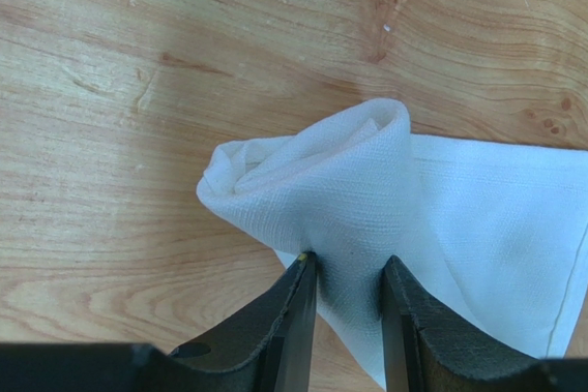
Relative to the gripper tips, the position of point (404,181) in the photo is higher.
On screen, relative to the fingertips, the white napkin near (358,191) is higher.
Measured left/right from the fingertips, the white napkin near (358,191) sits 3 millimetres to the right.
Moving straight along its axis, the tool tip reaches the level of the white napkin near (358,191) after 10 millimetres.
